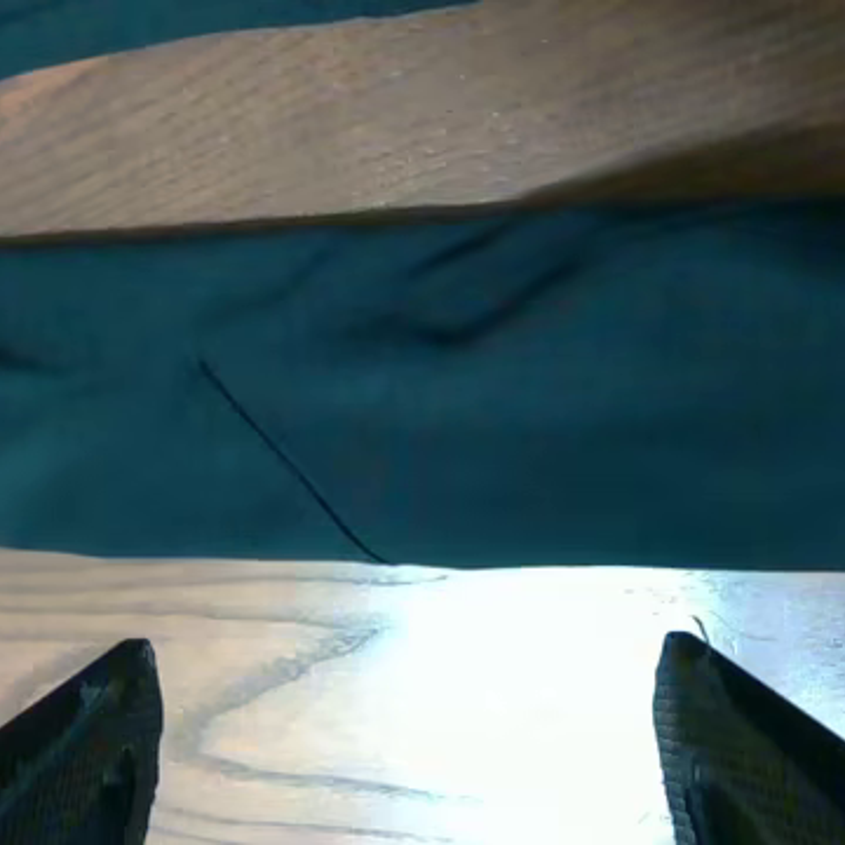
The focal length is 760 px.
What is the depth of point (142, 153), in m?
0.21
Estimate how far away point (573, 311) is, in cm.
17.0
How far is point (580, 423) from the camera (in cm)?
17.4
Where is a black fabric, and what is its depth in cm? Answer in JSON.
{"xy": [745, 386], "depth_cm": 15.8}
